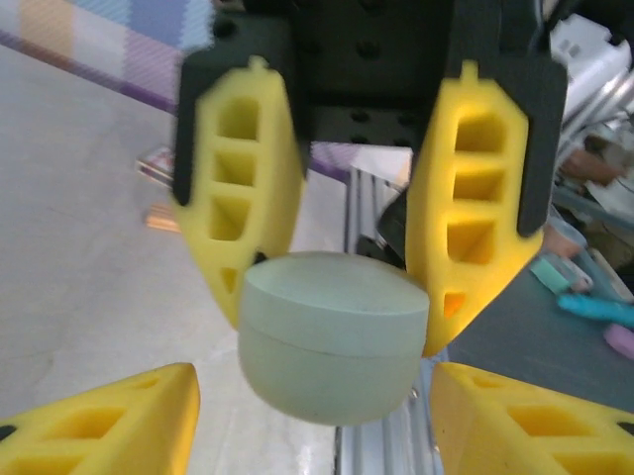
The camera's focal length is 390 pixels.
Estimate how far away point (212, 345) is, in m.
0.354
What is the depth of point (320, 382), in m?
0.067
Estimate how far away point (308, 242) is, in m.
0.520
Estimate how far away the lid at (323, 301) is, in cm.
7.4
